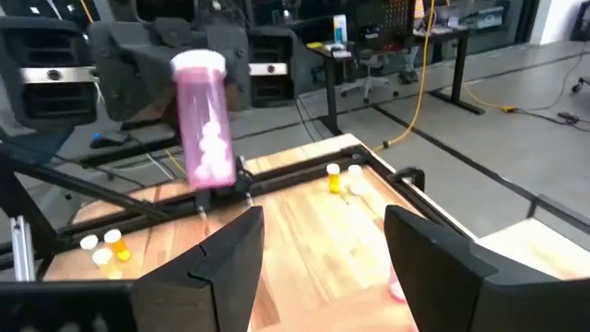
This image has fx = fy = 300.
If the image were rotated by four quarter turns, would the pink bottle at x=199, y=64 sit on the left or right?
Left

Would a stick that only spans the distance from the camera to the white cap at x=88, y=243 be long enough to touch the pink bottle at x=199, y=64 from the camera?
Yes

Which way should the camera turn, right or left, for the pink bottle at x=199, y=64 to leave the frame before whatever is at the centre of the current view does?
Right

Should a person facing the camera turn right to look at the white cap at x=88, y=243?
Yes

